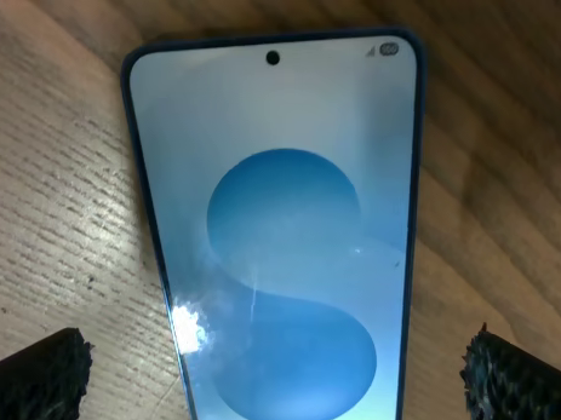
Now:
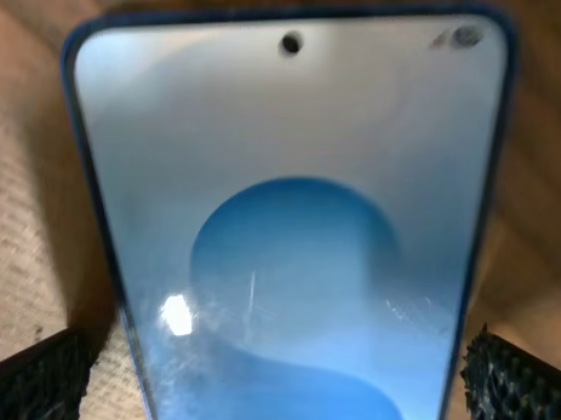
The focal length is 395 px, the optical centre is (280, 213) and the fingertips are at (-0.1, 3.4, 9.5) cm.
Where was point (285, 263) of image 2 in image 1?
[274, 216]
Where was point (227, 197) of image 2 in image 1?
[232, 166]
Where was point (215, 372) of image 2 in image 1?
[228, 307]
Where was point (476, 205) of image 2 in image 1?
[407, 167]
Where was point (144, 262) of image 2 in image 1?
[174, 218]
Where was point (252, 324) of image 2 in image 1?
[256, 264]
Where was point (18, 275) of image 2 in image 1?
[78, 233]
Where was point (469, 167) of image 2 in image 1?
[398, 140]
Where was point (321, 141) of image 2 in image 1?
[295, 124]
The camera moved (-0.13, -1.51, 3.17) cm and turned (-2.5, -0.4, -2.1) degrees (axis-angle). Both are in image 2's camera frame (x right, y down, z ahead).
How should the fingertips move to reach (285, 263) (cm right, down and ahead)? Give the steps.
Match in image 1: (274, 216)
Lens distortion: small
With the camera's turn undone = (274, 216) rotated by (2.5, 0.4, 2.1) degrees = (277, 199)
Disparity in y = 199 - 263 = -64 px
Pixels from centre = 199 - 213 = -14 px
Depth = (focal length × move down - pixels from centre × move ahead) / disparity = (395 × (-1.51) - (-14) × 3.17) / (-64) = (-596.45 - (-44.38)) / (-64) = -552.07 / (-64) = 8.6 cm
Right of the camera = (x - centre x) × depth / focal length = (285 - 280) × 8.6 / 395 = 0.1 cm
Down from the camera = (y - centre y) × depth / focal length = (263 - 213) × 8.6 / 395 = 1.1 cm
From the fingertips = (right, down, depth) - fingertips = (0.1, 1.1, 8.6) - (-0.1, 3.4, 9.5) = (0.2, -2.3, -0.9) cm
Is that point where the fingertips would close? no
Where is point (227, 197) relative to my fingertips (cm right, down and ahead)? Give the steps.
Match in image 1: (232, 166)
Lens distortion: small
With the camera's turn undone = (232, 166) rotated by (2.5, 0.4, 2.1) degrees = (237, 147)
Disparity in y = 147 - 197 = -50 px
Pixels from centre = 147 - 213 = -66 px
Depth = (focal length × move down - pixels from centre × move ahead) / disparity = (395 × (-1.51) - (-66) × 3.17) / (-50) = (-596.45 - (-209.22)) / (-50) = -387.23 / (-50) = 7.7 cm
Right of the camera = (x - centre x) × depth / focal length = (227 - 280) × 7.7 / 395 = -1.0 cm
Down from the camera = (y - centre y) × depth / focal length = (197 - 213) × 7.7 / 395 = -0.3 cm
From the fingertips = (right, down, depth) - fingertips = (-1.0, -0.3, 7.7) - (-0.1, 3.4, 9.5) = (-0.9, -3.7, -1.8) cm
Is that point where the fingertips would close? no
